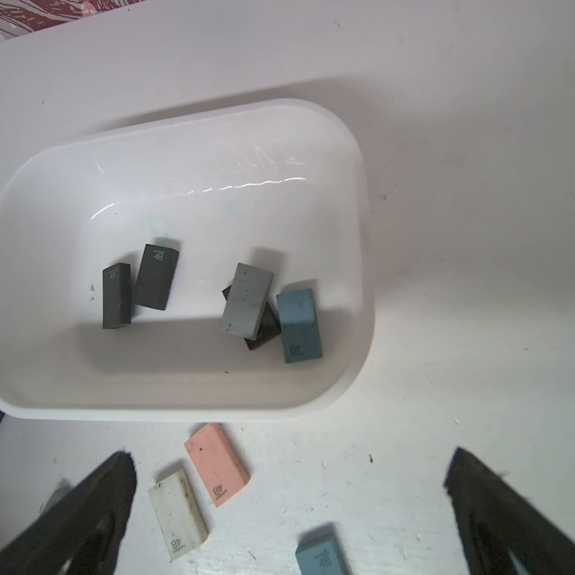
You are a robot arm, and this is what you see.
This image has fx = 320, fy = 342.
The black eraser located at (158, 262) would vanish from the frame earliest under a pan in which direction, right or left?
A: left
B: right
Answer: B: right
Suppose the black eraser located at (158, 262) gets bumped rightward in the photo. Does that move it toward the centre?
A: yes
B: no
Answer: A: yes
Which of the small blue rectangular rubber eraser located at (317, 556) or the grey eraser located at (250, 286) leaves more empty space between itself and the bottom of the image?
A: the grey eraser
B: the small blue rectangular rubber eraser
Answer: A: the grey eraser
